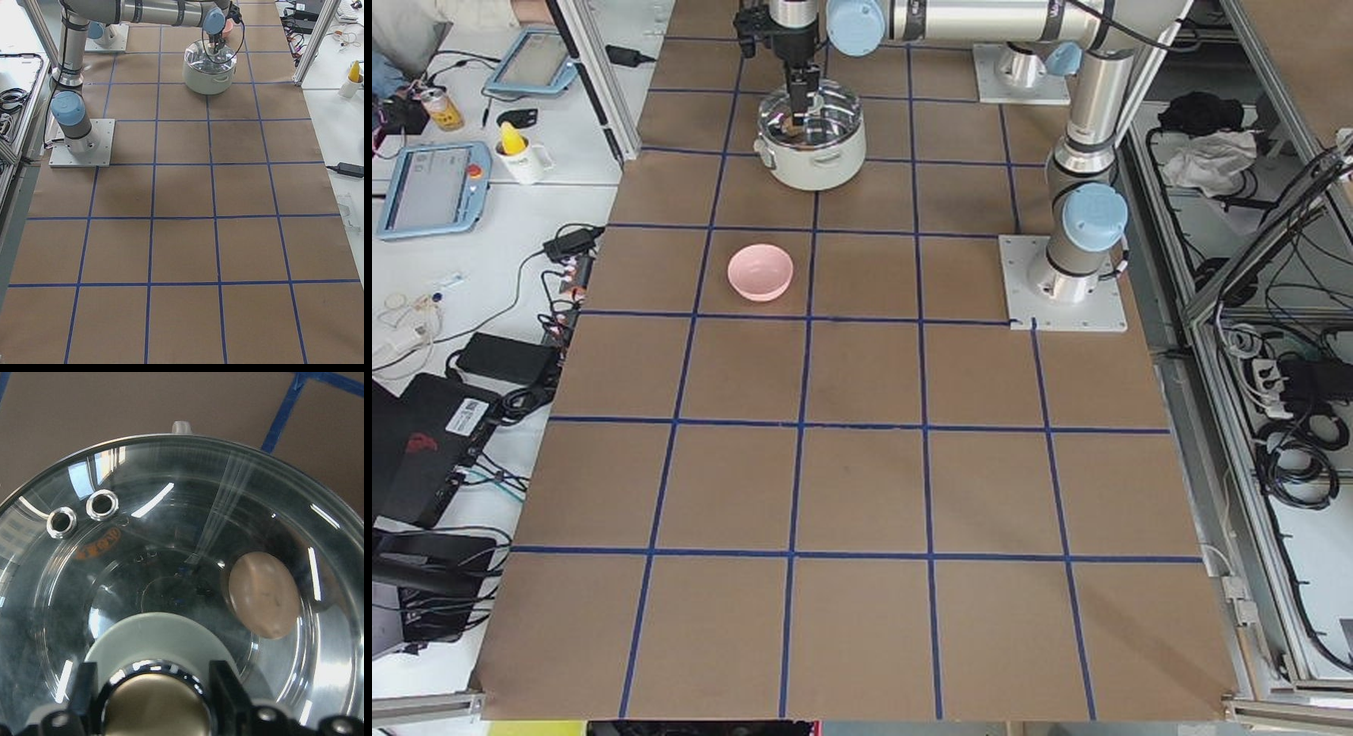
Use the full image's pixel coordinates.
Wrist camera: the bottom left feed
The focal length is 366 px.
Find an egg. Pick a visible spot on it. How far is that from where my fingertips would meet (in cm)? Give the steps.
Where the fingertips would meet: pixel (152, 681), depth ~ 16.0 cm
Egg: pixel (265, 595), depth ~ 23.2 cm
Ahead = object depth - fingertip depth = 23.2 - 16.0 = 7.2 cm
Right of the fingertips ~ 7.6 cm
Down from the fingertips ~ -2.7 cm
Distance = sqrt(ahead**2 + right**2 + down**2) = sqrt(7.2**2 + 7.6**2 + (-2.7)**2) = 10.8 cm
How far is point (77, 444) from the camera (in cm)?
32.8
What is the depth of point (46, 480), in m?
0.196
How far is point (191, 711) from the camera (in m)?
0.125
